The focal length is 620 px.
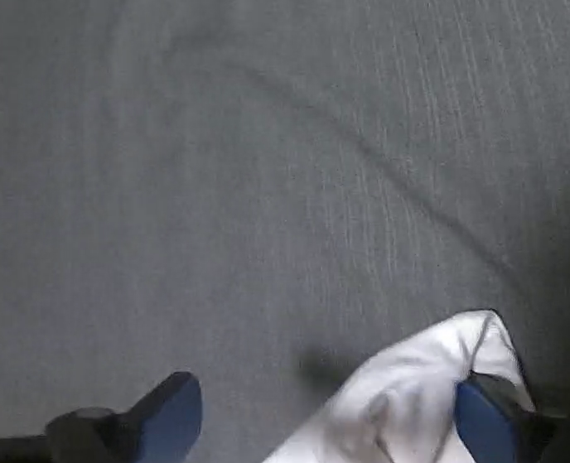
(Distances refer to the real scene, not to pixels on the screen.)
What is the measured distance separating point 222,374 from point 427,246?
11.9cm

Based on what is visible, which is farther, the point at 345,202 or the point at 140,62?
the point at 140,62

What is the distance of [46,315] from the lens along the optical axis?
41.8 centimetres

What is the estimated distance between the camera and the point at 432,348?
0.472 feet

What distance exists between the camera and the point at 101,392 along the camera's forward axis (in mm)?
352

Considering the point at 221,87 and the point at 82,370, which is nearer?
the point at 221,87

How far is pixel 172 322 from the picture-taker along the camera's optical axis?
0.29 metres

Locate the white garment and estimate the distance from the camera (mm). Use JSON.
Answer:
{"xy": [425, 393], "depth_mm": 135}

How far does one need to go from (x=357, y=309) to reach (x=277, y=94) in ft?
0.29

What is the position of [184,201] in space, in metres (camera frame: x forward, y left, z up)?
(0.281, 0.046, 0.014)

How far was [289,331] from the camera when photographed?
228mm

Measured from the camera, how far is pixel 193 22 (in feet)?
0.92

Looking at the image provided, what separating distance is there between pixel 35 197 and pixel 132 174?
158mm

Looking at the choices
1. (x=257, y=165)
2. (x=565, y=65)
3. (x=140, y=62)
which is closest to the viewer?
(x=565, y=65)

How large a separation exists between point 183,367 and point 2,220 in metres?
0.31

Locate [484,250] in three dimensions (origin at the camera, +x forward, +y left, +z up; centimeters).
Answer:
(16.7, -5.6, -0.5)

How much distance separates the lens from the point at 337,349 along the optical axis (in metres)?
0.21

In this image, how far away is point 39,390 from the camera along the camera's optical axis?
43.8 cm
